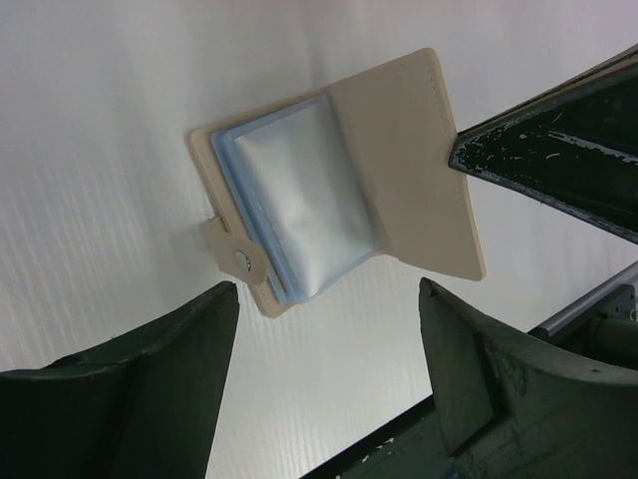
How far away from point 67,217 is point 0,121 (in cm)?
4.1

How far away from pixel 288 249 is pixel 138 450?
0.135 metres

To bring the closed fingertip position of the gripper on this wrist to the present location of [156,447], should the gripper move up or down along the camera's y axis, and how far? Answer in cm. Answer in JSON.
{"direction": "down", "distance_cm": 2.4}

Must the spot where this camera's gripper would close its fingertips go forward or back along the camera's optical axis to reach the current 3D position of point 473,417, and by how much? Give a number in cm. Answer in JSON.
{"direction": "back", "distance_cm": 5.7}

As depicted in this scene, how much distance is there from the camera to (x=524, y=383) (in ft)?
0.221

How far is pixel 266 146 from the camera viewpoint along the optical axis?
19.4cm

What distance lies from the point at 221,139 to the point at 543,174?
136 mm

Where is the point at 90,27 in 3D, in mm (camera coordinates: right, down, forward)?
(-95, -87, 157)

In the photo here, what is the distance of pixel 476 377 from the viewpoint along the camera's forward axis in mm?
90

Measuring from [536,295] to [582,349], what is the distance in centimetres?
9.8

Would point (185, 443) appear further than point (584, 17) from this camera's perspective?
No

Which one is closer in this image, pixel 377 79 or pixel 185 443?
pixel 185 443

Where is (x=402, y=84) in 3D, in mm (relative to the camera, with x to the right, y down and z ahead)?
(33, -66, 164)

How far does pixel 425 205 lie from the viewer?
0.184 meters

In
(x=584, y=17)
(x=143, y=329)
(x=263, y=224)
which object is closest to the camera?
(x=143, y=329)

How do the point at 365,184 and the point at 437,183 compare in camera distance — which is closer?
the point at 437,183

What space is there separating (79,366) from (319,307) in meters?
0.167

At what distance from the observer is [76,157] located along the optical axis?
0.158 m

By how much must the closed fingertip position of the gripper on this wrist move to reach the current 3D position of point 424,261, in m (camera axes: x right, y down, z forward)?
(0.051, -0.008, 0.053)

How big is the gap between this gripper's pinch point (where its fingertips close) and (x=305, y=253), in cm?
6.1

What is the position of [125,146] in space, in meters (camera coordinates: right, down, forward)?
(-0.086, -0.041, 0.167)

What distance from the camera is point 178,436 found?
0.092 m

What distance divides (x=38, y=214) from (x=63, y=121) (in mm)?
38

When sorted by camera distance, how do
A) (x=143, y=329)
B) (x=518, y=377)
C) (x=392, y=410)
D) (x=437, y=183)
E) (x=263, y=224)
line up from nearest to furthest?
(x=518, y=377) → (x=143, y=329) → (x=437, y=183) → (x=263, y=224) → (x=392, y=410)

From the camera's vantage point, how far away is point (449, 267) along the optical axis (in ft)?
0.622

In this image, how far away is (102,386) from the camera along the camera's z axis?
0.201 ft

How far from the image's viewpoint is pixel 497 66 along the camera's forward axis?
0.986 feet
